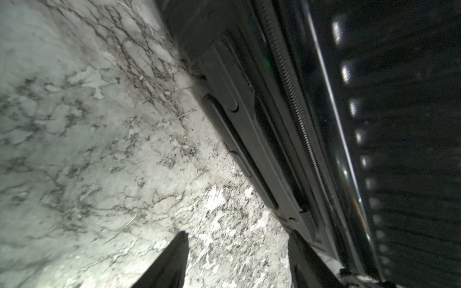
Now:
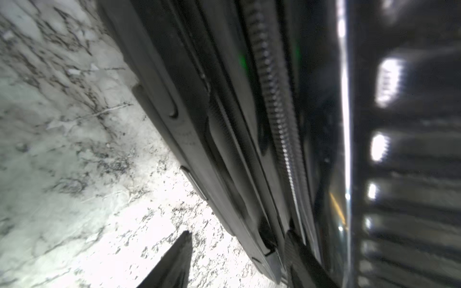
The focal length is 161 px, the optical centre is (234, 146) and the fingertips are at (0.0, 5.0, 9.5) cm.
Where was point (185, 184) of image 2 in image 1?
[231, 167]
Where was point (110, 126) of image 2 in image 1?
[185, 124]
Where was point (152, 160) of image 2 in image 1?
[209, 148]
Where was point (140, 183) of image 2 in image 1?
[203, 164]
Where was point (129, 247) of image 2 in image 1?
[198, 208]
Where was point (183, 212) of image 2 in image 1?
[230, 189]
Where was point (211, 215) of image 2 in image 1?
[250, 194]
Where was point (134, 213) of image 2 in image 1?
[200, 184]
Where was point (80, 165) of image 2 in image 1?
[171, 149]
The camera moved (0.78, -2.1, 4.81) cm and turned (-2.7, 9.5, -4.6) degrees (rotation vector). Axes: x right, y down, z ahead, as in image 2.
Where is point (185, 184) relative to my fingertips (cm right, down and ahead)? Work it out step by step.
In image 1: (231, 167)
Lens distortion: small
Without the rotation = (231, 167) rotated by (2.7, -9.5, 4.6) degrees = (203, 158)
Disparity in y = 158 - 184 = -26 px
Pixels from centre = 158 - 146 = 12 px
Depth = (focal length × move down - pixels from centre × move ahead) / disparity = (161 × (-2.1) - 12 × 4.81) / (-26) = (-338.1 - 57.72) / (-26) = -395.82 / (-26) = 15.2 cm
Right of the camera ≈ -4.6 cm
Down from the camera ≈ 3.4 cm
Offset = (right, down, depth) - fingertips = (-4.6, 3.4, 15.2) - (0.0, 5.0, 9.5) = (-4.6, -1.6, 5.7) cm
Between the fingers? no
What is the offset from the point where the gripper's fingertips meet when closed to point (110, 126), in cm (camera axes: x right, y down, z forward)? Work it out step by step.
In image 1: (185, 124)
Lens distortion: small
Without the rotation = (185, 124) rotated by (2.7, -9.5, 4.6) degrees = (156, 109)
Disparity in x = 156 - 110 = 46 px
Pixels from centre = 156 - 234 = -78 px
Depth = (focal length × move right - pixels from centre × move ahead) / disparity = (161 × 0.78 - (-78) × 4.81) / 46 = (125.58 - (-375.18)) / 46 = 500.76 / 46 = 10.9 cm
Right of the camera = (x - centre x) × depth / focal length = (110 - 234) × 10.9 / 161 = -8.4 cm
Down from the camera = (y - centre y) × depth / focal length = (126 - 146) × 10.9 / 161 = -1.4 cm
Offset = (right, down, depth) - fingertips = (-8.4, -1.4, 10.9) - (0.0, 5.0, 9.5) = (-8.4, -6.4, 1.4) cm
Between the fingers? no
